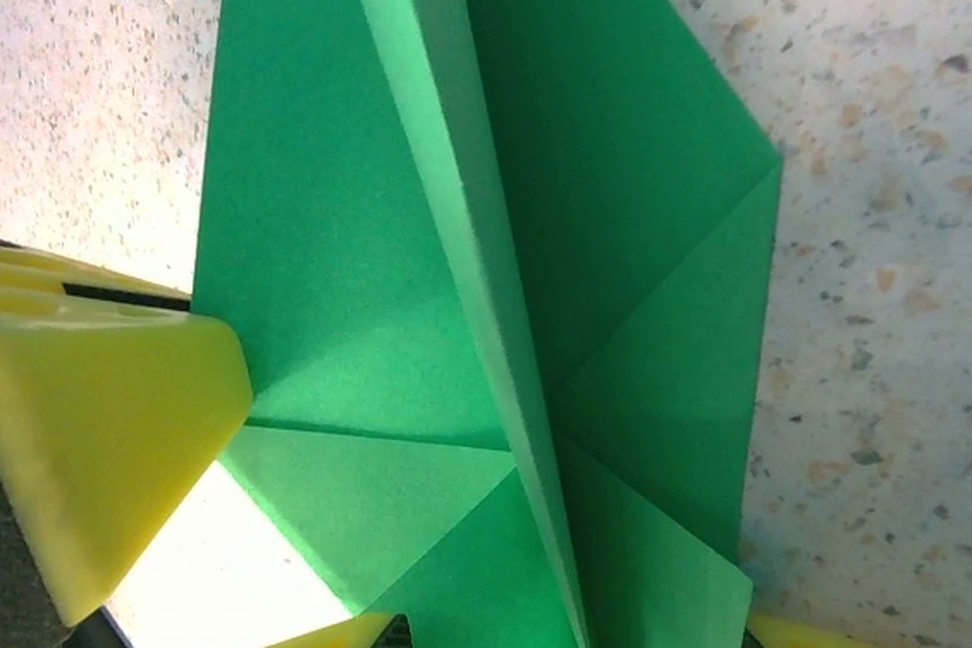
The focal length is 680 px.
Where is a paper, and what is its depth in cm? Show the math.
Location: (541, 243)
Edge pixels: (250, 365), (752, 401)
Apparent span = √((752 − 250)² + (401 − 365)²) = 503 px
True span ≈ 7.5 cm
Depth = focal length × true span ÷ apparent span = 680 × 7.5 ÷ 503 = 10.1 cm
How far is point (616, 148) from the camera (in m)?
0.090
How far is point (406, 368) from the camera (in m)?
0.105
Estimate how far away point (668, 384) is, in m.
0.094
